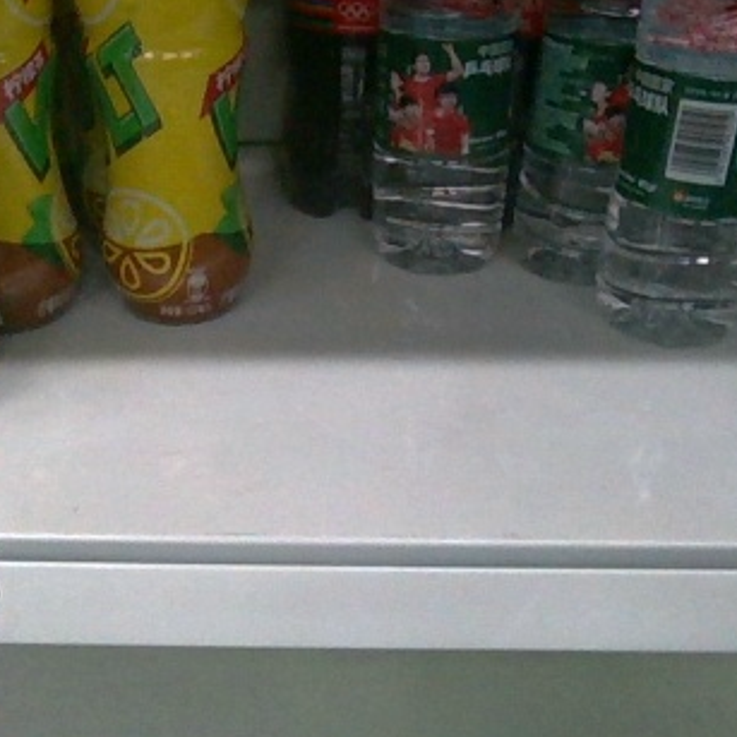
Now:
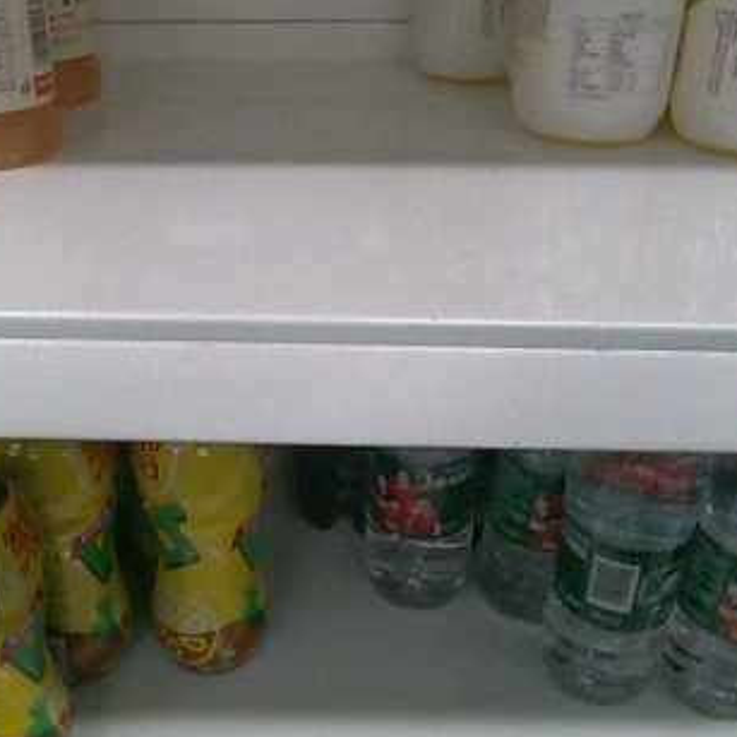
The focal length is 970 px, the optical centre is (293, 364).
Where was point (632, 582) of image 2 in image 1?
[729, 133]
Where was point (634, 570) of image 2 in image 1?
[733, 112]
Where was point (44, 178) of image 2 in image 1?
out of view
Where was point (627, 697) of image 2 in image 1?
[711, 339]
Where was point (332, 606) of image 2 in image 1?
[333, 274]
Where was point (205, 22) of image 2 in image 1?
out of view
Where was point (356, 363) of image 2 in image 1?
out of view
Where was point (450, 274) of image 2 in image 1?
out of view
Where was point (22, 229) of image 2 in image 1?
out of view
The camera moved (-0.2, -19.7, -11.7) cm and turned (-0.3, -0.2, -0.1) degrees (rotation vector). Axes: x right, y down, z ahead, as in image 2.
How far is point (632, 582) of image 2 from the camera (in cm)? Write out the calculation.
Same point in image 1: (729, 133)
Lens distortion: small
Without the rotation = (729, 133) rotated by (0.3, 0.2, 0.1) degrees = (734, 128)
Disparity in y = 128 - 582 = -454 px
Pixels from centre = 128 - 364 = -236 px
Depth = (focal length * move down - pixels from centre * move ahead) / disparity = (970 * (-19.7) - (-236) * (-11.7)) / (-454) = (-19109 - 2761.2) / (-454) = -21870.2 / (-454) = 48.2 cm
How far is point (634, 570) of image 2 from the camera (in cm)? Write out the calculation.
Same point in image 1: (733, 112)
Lens distortion: small
Without the rotation = (733, 112) rotated by (0.3, 0.2, 0.1) degrees = (738, 107)
Disparity in y = 107 - 570 = -463 px
Pixels from centre = 107 - 364 = -257 px
Depth = (focal length * move down - pixels from centre * move ahead) / disparity = (970 * (-19.7) - (-257) * (-11.7)) / (-463) = (-19109 - 3006.9) / (-463) = -22115.9 / (-463) = 47.8 cm
